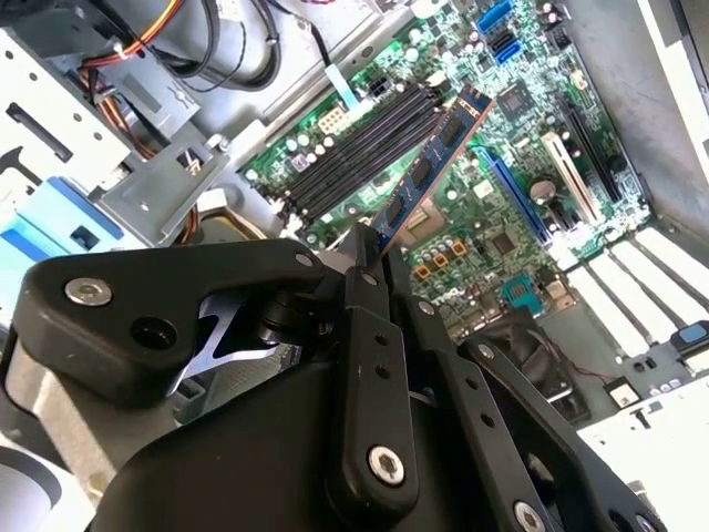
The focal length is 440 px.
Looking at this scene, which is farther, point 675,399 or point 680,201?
point 680,201

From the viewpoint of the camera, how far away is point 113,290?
0.246 feet

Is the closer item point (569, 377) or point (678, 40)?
point (678, 40)

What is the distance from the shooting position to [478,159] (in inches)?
13.30

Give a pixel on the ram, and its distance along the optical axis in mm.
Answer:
(433, 165), 148 mm

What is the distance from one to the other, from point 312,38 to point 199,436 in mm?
307

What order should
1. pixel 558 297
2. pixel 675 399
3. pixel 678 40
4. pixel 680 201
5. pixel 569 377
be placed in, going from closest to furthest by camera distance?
1. pixel 678 40
2. pixel 675 399
3. pixel 569 377
4. pixel 680 201
5. pixel 558 297

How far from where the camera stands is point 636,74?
251 millimetres

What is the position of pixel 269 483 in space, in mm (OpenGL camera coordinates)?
(-12, -30, -61)

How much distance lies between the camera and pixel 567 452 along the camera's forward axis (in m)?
0.087

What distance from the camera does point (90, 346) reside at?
65 mm

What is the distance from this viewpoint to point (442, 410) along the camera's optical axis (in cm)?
8.6

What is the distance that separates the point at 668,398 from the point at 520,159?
0.189m

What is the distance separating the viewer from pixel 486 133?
329mm

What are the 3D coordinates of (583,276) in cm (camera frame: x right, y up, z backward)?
(19.8, -1.0, -37.5)

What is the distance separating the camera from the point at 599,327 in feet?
1.079

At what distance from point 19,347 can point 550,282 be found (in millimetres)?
374

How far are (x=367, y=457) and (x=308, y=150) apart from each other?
297mm
